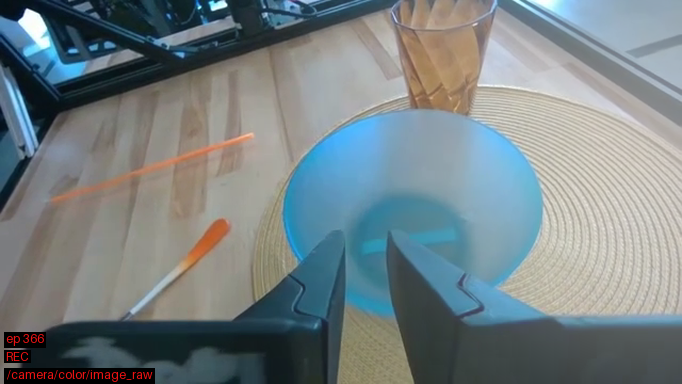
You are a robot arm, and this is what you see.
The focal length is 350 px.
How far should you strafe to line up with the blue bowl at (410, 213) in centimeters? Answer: 5.1cm to the right.
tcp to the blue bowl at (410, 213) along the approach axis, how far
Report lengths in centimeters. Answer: About 18.5cm.
